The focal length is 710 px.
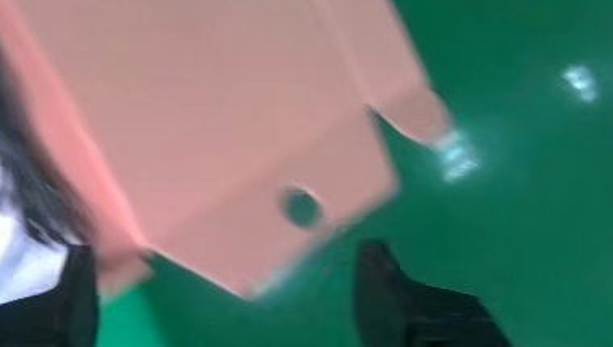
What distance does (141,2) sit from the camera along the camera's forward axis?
1.206 feet

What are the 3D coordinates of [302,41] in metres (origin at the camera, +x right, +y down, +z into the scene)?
(-0.004, -0.077, 0.434)

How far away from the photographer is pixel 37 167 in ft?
1.16

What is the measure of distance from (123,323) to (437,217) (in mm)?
263

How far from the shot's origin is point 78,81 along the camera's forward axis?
1.105ft

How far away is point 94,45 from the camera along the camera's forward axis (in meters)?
0.35

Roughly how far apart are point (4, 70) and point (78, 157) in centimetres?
6.0

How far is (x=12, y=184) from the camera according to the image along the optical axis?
346mm

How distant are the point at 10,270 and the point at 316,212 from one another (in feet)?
0.57

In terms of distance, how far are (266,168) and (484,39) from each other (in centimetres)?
28.9

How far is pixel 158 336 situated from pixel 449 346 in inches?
11.41

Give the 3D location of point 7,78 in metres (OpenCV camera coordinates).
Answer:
(-0.153, -0.049, 0.347)

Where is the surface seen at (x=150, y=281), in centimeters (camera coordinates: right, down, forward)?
(-8.8, 6.1, 38.8)

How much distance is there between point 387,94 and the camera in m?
0.47

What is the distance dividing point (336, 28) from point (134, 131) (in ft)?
0.53

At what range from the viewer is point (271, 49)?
416 millimetres

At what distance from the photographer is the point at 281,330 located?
438 mm

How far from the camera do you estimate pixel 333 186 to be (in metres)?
0.42
